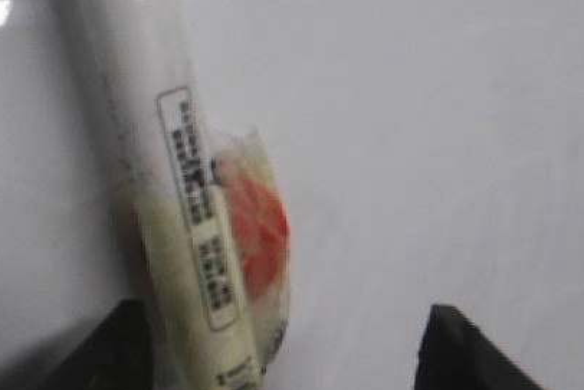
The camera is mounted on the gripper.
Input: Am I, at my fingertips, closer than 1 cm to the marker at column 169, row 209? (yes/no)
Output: no
